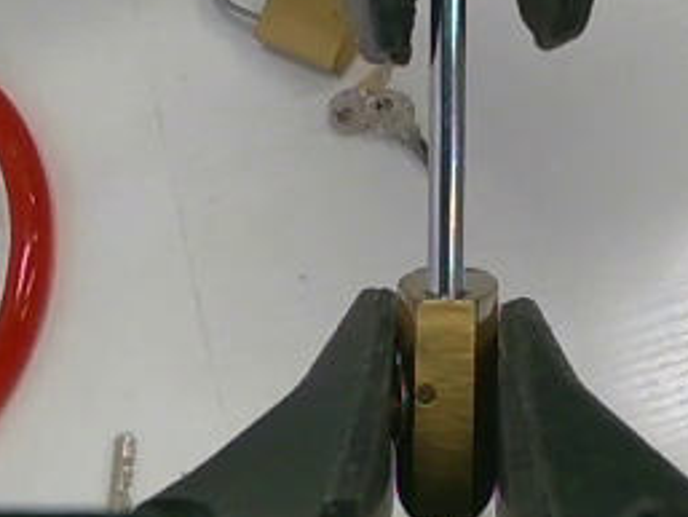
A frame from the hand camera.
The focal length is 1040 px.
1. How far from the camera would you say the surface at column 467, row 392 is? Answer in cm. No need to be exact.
12 centimetres
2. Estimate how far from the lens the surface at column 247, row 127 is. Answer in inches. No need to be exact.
13 inches
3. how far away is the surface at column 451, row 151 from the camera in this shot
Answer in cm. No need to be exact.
13 centimetres
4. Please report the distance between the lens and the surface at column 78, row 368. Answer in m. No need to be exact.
0.34 metres
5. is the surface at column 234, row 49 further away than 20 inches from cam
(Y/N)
N
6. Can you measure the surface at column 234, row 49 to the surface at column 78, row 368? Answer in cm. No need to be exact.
11 centimetres
